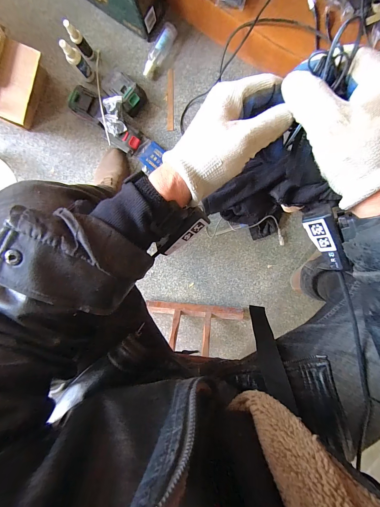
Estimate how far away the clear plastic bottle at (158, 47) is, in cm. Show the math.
Edge pixels: (174, 25), (145, 78)
Physical span ≈ 16.3 cm
Span in pixels = √((174 − 145)² + (78 − 25)²) = 60 px
Focal length ≈ 250 px
Distance = focal length × physical span / span in pixels = 250 × 16.3 / 60 = 67.9 cm
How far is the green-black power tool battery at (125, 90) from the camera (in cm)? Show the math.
Edge pixels: (106, 75), (143, 108)
Physical span ≈ 13.6 cm
Span in pixels = √((143 − 106)² + (108 − 75)²) = 50 px
Distance = focal length × physical span / span in pixels = 250 × 13.6 / 50 = 68.0 cm
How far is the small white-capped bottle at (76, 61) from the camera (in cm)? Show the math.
Edge pixels: (58, 41), (94, 78)
Physical span ≈ 13.4 cm
Span in pixels = √((94 − 58)² + (78 − 41)²) = 52 px
Distance = focal length × physical span / span in pixels = 250 × 13.4 / 52 = 64.4 cm
